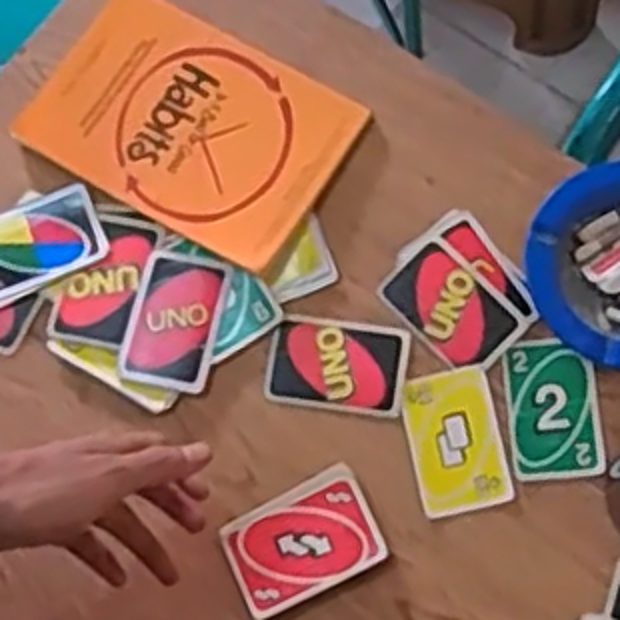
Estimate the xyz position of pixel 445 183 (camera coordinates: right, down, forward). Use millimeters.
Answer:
(86, -81, 731)

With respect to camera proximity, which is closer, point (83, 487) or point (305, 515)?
point (83, 487)

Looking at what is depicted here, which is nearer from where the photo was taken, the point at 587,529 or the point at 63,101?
the point at 587,529

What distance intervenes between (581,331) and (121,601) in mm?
316

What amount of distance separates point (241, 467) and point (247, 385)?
0.050 meters

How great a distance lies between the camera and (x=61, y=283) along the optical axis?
0.742 metres

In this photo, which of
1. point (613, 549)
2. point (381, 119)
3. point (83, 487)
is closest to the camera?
point (83, 487)

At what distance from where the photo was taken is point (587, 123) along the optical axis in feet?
3.295

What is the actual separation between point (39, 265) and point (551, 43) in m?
0.893

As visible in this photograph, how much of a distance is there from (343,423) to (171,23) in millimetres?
290

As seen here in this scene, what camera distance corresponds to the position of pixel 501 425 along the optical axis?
0.697 metres

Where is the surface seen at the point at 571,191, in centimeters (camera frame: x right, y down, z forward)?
(16.3, -7.4, 70.8)

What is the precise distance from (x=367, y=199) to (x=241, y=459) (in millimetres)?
179

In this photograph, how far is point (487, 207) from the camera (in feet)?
2.375

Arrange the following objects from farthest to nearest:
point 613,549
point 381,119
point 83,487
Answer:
point 381,119 → point 613,549 → point 83,487

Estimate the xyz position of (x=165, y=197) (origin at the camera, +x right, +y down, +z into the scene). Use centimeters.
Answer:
(-9.2, -7.3, 74.8)

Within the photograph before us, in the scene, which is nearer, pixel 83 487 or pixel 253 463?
pixel 83 487

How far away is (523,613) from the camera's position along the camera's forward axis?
0.676 m

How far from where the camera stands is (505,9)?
136.7 centimetres

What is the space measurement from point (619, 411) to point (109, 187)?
350 mm

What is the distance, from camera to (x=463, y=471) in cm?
69.3

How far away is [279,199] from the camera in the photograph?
0.731 m

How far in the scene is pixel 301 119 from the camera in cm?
74.5
